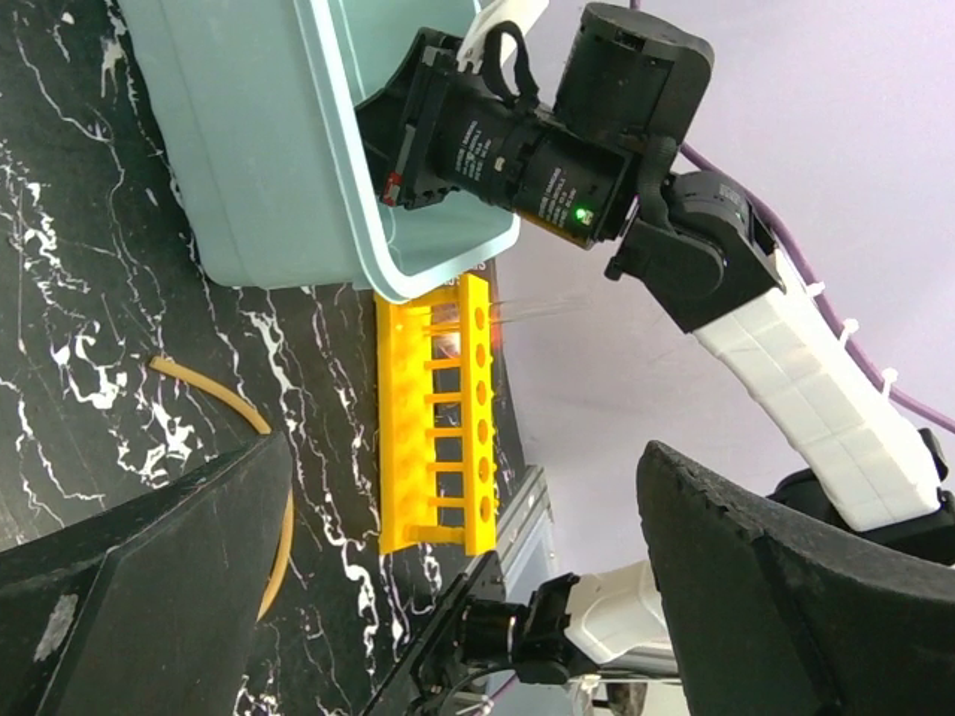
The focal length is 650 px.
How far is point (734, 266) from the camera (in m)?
0.336
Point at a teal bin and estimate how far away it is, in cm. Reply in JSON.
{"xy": [261, 67], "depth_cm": 31.5}
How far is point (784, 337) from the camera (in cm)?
35.4
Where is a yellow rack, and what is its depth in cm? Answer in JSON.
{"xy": [411, 364], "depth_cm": 59.0}
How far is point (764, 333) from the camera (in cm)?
35.5
